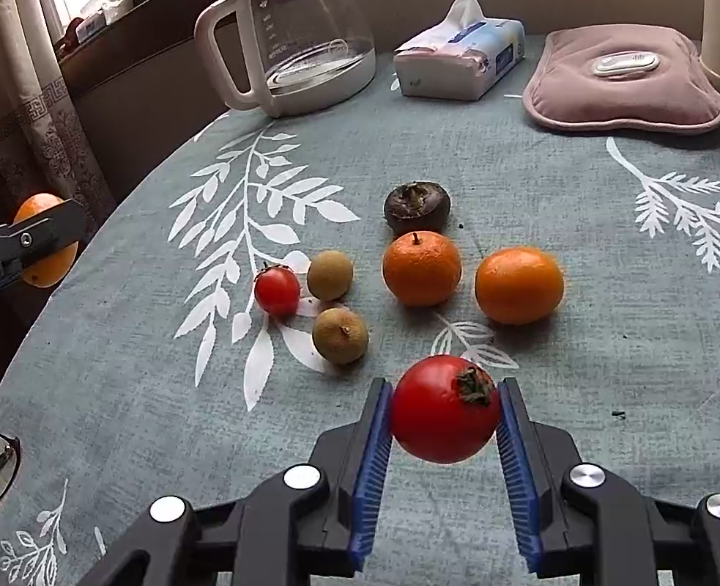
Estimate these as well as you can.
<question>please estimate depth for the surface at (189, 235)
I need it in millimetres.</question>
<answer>Looking through the camera, the surface at (189, 235) is about 359 mm away.</answer>
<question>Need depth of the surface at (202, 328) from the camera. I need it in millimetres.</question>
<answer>Relative to the camera, the surface at (202, 328) sits at a depth of 277 mm.</answer>
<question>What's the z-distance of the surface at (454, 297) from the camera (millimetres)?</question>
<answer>The camera is separated from the surface at (454, 297) by 232 mm.</answer>
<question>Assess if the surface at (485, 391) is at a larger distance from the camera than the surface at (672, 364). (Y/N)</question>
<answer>N</answer>
